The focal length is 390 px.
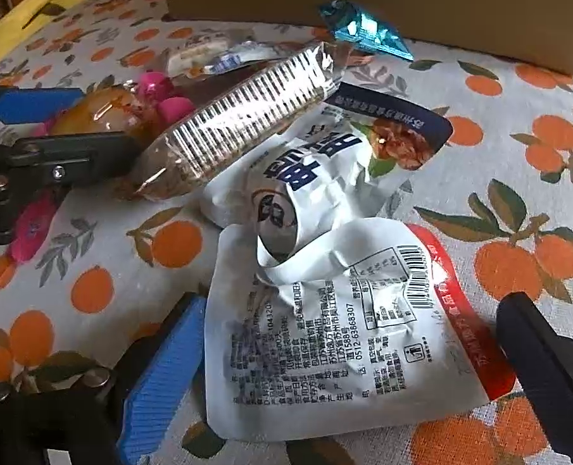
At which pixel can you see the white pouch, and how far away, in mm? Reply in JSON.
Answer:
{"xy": [339, 341], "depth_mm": 97}

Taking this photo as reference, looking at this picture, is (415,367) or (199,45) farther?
(199,45)

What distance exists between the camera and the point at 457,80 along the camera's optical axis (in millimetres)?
182

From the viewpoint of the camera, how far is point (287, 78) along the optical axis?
13.3 centimetres

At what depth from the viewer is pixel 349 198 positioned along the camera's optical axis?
130 mm

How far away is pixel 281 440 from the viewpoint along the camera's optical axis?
99 mm

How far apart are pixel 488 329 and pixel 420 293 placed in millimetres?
27

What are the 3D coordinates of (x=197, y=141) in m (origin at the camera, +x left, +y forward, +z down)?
(0.031, 0.128, -0.030)

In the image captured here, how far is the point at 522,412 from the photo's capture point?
0.296ft

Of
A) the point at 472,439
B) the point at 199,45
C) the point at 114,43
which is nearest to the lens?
the point at 472,439

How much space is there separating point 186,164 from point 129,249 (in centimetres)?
4.4

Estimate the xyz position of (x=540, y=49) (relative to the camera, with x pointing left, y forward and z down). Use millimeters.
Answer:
(-145, 173, -106)

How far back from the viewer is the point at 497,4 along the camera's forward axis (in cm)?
16.4

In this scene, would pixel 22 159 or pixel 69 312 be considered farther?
pixel 69 312

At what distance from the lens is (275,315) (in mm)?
104

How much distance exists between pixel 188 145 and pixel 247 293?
5.4 centimetres

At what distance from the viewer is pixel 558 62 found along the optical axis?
0.17 metres

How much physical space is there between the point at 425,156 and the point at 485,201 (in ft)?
0.10
